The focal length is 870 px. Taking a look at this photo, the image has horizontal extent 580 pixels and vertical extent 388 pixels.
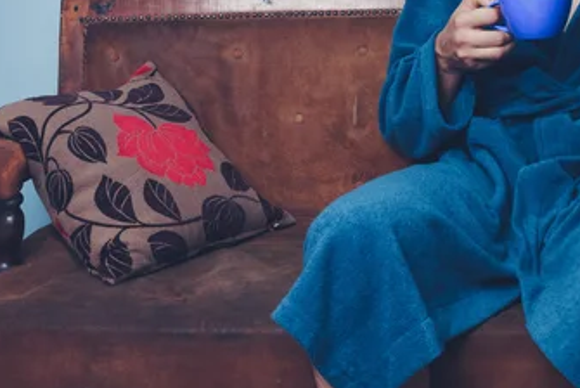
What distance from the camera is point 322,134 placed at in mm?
1783

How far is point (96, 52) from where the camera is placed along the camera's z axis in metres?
1.88

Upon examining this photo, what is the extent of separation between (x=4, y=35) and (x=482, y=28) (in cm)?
125

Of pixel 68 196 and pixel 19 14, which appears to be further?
pixel 19 14

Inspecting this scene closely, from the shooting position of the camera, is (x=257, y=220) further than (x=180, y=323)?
Yes

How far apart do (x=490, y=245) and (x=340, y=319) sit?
27cm

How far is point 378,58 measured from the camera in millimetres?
1757

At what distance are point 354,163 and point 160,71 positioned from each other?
452 mm

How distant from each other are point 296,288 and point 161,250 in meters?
0.42

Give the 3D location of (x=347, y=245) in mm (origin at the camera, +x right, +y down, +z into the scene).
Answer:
(75, 67, 1142)

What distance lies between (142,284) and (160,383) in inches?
7.7

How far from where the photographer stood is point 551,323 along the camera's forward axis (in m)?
1.11

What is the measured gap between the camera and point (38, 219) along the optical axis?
7.04 ft

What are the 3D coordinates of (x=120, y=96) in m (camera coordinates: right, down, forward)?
(-0.33, -0.19, 1.71)

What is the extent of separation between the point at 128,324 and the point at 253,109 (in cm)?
64

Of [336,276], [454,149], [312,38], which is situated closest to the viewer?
[336,276]

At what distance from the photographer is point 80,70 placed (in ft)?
6.21

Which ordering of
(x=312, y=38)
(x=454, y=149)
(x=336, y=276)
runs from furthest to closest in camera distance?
(x=312, y=38) > (x=454, y=149) > (x=336, y=276)

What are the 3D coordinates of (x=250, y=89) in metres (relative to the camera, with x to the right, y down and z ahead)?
(-0.08, -0.22, 1.81)

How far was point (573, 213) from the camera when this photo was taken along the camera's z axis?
1215 mm

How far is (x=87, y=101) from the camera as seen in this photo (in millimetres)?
1644

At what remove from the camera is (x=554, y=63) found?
141 cm

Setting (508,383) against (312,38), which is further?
(312,38)
